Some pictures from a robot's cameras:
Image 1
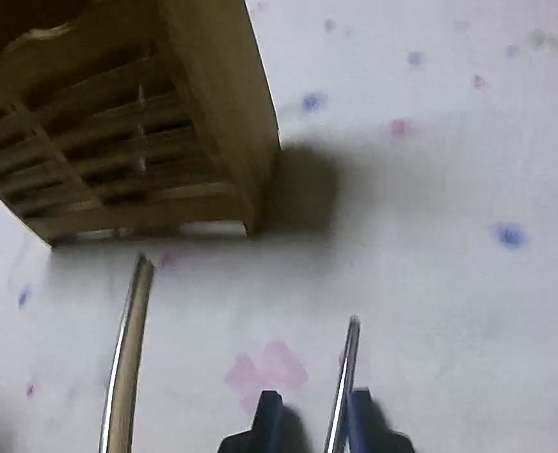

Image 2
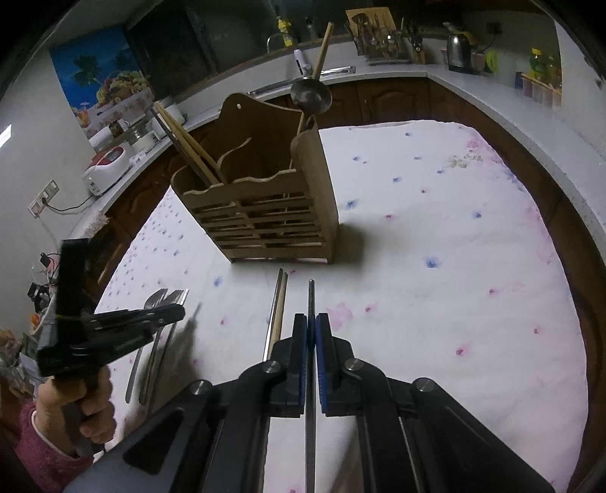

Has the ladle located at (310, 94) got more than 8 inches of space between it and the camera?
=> No
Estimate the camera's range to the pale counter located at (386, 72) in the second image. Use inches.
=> 30.4
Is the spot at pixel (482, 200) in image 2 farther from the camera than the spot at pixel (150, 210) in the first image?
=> Yes
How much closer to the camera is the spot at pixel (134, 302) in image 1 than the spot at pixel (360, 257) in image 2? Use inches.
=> 3.1
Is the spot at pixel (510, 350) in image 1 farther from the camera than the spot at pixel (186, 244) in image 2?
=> No
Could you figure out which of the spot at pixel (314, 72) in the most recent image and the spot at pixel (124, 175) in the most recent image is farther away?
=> spot at pixel (124, 175) in the most recent image
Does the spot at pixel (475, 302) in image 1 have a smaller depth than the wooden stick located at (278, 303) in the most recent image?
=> Yes
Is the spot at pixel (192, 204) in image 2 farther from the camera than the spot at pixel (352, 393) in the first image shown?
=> Yes
